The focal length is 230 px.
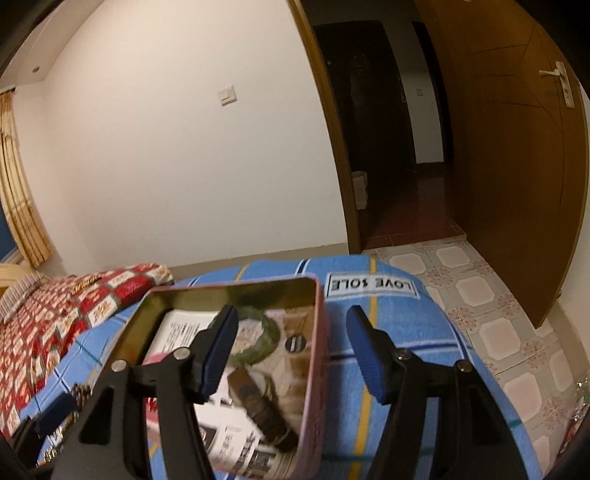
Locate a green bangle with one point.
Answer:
[265, 339]

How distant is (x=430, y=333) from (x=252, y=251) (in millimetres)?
1286

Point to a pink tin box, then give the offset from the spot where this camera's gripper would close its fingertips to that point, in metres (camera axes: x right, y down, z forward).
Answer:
(317, 369), offset (0.016, 0.030, -0.013)

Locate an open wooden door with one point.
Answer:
[516,148]

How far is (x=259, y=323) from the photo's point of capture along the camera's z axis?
0.205m

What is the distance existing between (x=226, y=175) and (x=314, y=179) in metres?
0.466

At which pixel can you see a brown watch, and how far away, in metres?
(258, 402), 0.126 metres

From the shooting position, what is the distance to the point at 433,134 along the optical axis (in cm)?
204.6

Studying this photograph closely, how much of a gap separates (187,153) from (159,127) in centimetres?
26.1

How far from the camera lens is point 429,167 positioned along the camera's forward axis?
2289 mm

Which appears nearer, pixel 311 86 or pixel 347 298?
pixel 347 298

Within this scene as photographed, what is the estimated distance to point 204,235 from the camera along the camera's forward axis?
1.363m

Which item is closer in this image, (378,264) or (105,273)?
(378,264)

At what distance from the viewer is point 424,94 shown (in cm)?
178.5

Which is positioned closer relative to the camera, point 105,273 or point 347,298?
point 347,298

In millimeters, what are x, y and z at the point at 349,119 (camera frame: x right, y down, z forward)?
(688, -1488, 2137)

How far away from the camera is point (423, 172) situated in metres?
2.329

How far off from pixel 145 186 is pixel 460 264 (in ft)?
6.352

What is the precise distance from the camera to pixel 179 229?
4.458 ft

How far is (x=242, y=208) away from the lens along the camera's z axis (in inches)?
48.48

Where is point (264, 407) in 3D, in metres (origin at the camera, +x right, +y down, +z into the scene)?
(-0.015, 0.100, 0.122)
